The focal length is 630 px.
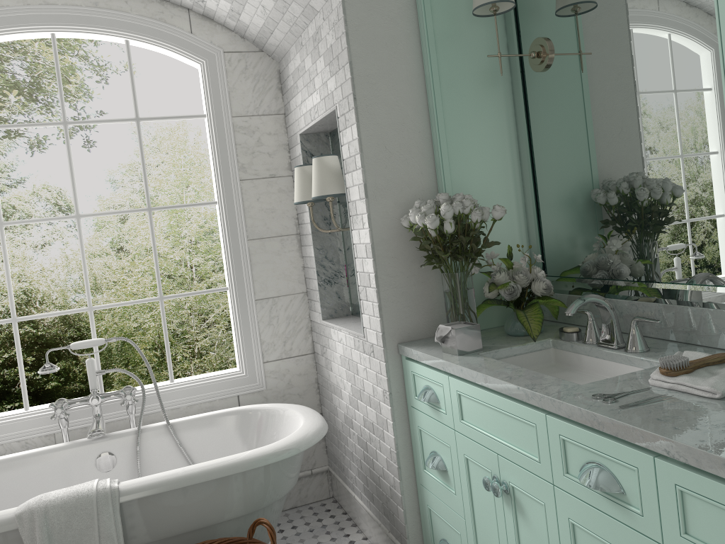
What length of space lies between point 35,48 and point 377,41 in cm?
688

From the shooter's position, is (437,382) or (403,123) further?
(403,123)

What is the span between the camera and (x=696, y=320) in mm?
2147

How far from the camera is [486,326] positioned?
2908 millimetres

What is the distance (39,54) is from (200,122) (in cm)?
213

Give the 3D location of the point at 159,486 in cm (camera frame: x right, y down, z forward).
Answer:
(-83, 98, 255)

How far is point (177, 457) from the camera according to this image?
3.34 metres

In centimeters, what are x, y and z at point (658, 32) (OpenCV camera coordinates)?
(102, -73, 216)

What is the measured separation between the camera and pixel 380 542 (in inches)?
126

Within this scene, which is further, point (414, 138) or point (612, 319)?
point (414, 138)

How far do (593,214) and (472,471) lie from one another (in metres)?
1.13

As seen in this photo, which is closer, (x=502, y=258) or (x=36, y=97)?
(x=502, y=258)

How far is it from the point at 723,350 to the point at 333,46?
2.01 metres

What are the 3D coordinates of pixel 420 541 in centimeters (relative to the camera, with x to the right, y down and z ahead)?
(27, 134, 285)

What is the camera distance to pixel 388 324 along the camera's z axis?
110 inches

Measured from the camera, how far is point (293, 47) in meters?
3.53

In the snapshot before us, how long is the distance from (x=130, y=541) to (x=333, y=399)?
136cm

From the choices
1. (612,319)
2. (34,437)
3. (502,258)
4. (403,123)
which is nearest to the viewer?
(612,319)

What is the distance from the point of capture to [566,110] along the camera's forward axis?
2.65 meters

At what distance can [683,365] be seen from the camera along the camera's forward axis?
1747mm

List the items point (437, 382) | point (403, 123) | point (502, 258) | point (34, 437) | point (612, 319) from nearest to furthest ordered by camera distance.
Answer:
point (612, 319), point (437, 382), point (502, 258), point (403, 123), point (34, 437)

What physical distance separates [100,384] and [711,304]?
3063mm

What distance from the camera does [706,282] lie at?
6.90ft
